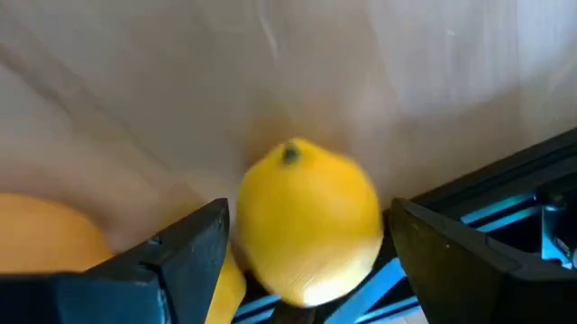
> how far do I still have to push forward to be even with the dark frame rail at pixel (505, 188)
Roughly is fine. Tell me briefly.
Still 18 mm.
> Where is the dark frame rail at pixel (505, 188) left-right relative to the gripper fingers, and how far? Roughly is fine. Tell me briefly.
83 mm to the right or so.
